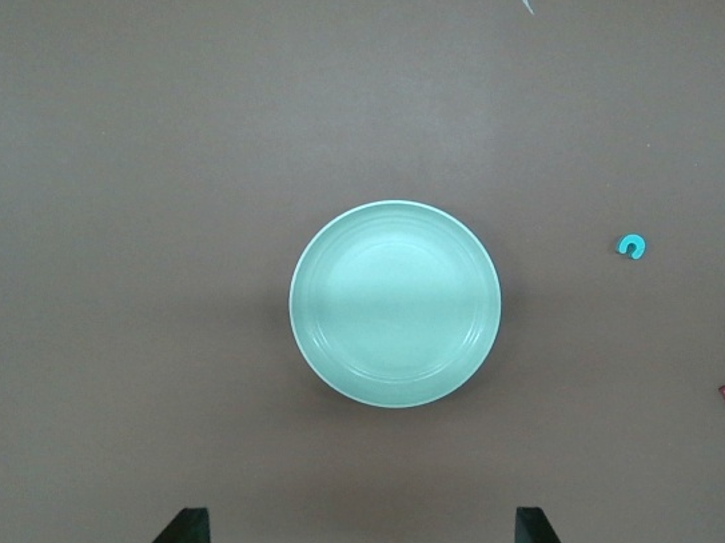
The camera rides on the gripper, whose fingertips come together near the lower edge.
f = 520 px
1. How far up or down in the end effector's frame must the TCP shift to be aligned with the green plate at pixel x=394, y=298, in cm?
up 5.7
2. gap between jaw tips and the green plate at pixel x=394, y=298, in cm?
34.9
